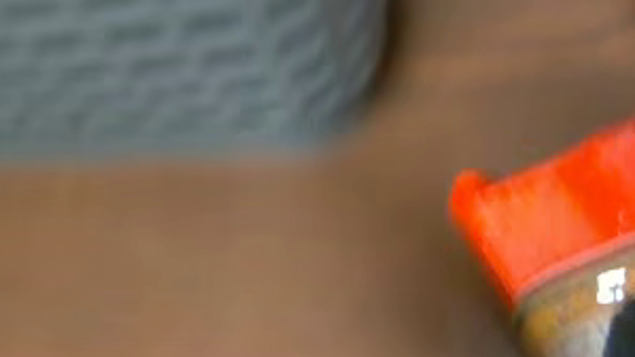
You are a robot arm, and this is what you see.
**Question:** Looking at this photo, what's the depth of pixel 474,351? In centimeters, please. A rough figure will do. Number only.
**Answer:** 30

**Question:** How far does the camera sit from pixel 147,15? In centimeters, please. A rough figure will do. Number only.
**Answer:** 27

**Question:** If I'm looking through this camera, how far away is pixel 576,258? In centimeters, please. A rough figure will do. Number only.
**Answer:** 28

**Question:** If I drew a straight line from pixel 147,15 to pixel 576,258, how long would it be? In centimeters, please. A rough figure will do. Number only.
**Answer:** 19

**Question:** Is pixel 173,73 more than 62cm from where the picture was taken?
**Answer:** Nope.

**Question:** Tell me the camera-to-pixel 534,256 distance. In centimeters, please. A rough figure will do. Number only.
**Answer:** 29

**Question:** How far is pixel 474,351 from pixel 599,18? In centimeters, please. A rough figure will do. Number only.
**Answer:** 19

